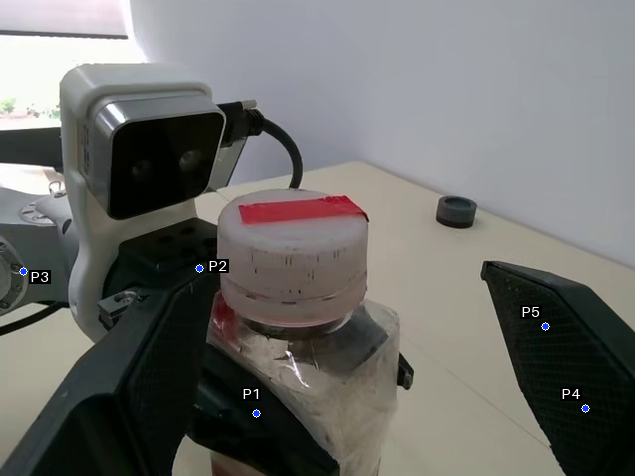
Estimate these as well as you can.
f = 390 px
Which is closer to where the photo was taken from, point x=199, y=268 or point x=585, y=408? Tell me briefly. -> From the camera's viewpoint, the closer of point x=199, y=268 and point x=585, y=408 is point x=585, y=408.
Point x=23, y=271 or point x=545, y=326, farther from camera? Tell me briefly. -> Of point x=23, y=271 and point x=545, y=326, the one farther from the camera is point x=23, y=271.
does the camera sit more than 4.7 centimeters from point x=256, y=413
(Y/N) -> Y.
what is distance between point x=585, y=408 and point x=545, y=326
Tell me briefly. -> The segment joining point x=585, y=408 and point x=545, y=326 has a length of 1.6 centimeters.
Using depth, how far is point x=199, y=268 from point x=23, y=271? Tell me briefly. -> distance from point x=199, y=268 to point x=23, y=271 is roughly 16.0 centimeters
